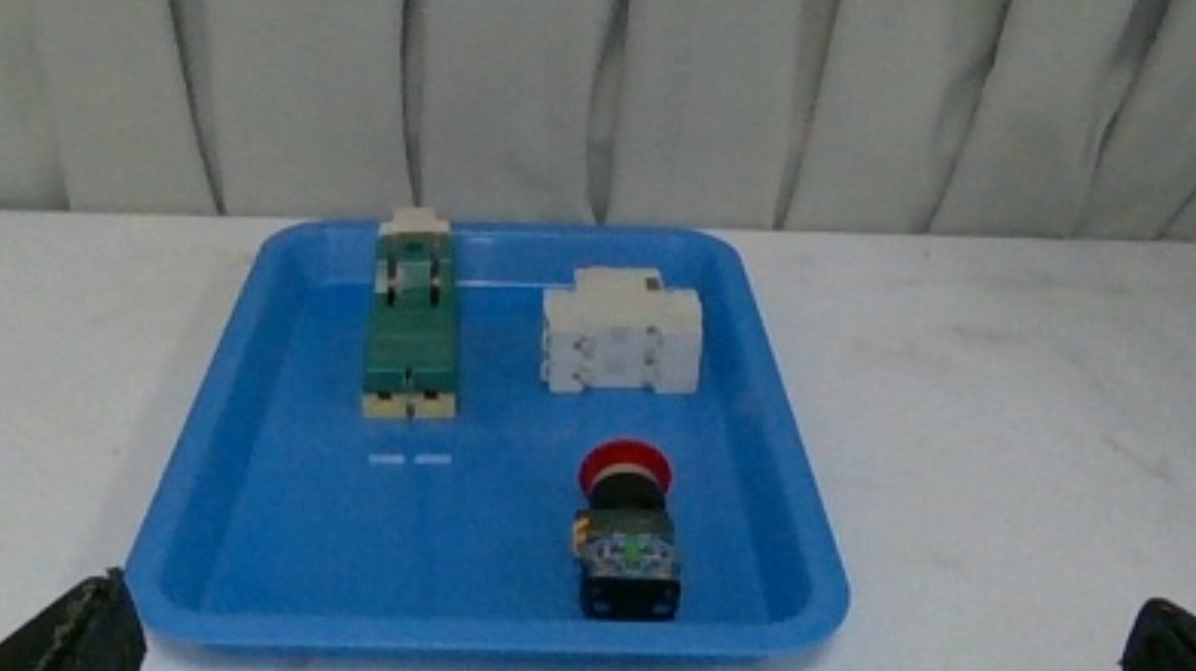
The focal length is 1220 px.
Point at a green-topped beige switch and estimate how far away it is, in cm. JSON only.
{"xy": [413, 315], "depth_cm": 60.1}
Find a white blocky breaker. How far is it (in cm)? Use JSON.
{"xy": [623, 333], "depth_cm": 58.7}
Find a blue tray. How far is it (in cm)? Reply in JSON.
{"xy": [291, 559], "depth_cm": 49.6}
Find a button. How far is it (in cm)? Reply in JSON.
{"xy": [626, 532], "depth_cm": 46.4}
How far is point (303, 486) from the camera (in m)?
0.54
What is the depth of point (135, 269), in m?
0.70
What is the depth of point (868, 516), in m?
0.53
